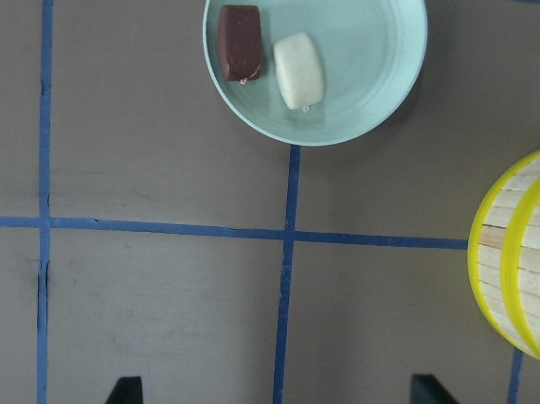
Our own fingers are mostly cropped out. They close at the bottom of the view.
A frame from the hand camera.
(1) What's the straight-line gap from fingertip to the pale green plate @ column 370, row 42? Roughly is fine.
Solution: I estimate 357mm.
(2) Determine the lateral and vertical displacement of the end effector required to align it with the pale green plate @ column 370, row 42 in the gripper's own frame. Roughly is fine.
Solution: The gripper should go 110mm to the right and 205mm up.
